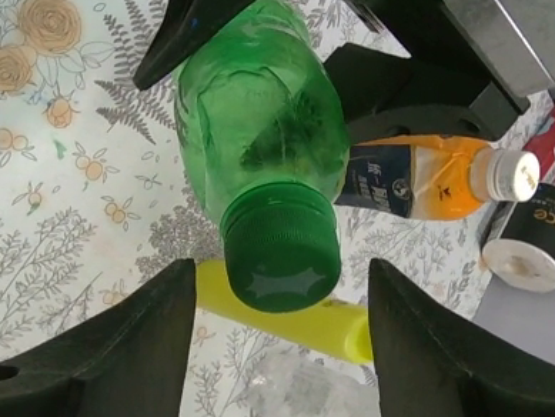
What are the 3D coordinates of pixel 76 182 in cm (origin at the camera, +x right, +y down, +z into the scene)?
(-13.5, -1.8, 37.7)

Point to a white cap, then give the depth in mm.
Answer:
(520, 174), 320 mm

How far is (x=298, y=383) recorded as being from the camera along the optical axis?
474 mm

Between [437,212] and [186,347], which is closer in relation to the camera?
[186,347]

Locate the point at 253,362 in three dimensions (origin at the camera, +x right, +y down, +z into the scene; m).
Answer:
(-0.021, 0.133, 0.491)

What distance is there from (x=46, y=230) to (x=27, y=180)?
3.5 cm

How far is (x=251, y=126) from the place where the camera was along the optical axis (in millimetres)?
171

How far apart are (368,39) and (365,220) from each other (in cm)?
18.0

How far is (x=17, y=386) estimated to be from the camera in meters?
0.067

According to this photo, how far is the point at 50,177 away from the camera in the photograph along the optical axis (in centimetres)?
36.6

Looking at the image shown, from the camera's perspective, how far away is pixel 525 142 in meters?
0.769

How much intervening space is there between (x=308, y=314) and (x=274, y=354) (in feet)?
0.590

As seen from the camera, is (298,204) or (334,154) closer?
(298,204)

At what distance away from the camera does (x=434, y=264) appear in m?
0.655

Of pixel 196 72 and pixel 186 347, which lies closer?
pixel 186 347

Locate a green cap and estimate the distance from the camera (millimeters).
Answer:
[283, 259], 137 millimeters

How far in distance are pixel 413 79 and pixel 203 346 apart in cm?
31.3

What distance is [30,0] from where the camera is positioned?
34.8 centimetres

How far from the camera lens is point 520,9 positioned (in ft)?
0.358
